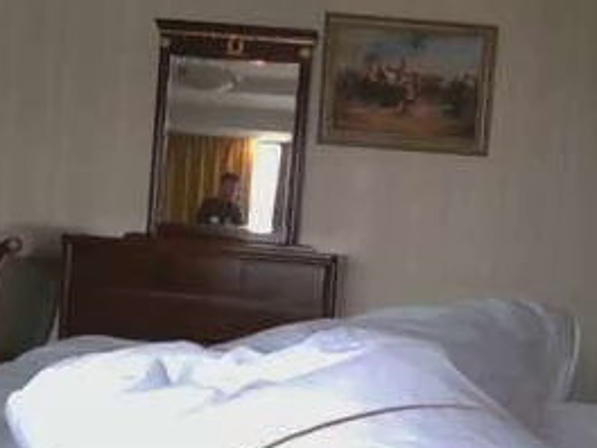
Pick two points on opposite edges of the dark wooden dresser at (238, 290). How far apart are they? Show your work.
Actual span ≈ 109.7 cm
Endpoints: (63, 282), (336, 295)
Apparent span = √((336 - 63)² + (295 - 282)²) = 273 px
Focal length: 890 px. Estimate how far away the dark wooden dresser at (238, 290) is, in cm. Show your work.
Depth = focal length × actual span / apparent span = 890 × 109.7 / 273 = 357.6 cm
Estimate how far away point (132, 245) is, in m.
3.55
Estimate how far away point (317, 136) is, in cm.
395.1
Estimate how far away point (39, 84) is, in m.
3.95
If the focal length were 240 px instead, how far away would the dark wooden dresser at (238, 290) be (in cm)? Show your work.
Depth = focal length × actual span / apparent span = 240 × 109.7 / 273 = 96.4 cm
